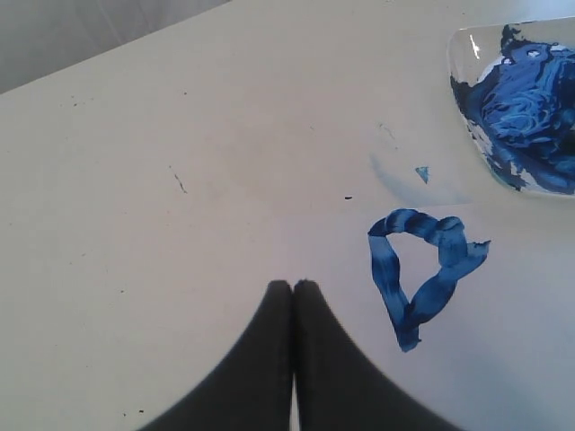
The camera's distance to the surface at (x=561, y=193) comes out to 38.3 cm.
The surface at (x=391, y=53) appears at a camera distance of 54.7 cm.
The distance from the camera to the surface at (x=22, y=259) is 42.3 cm.
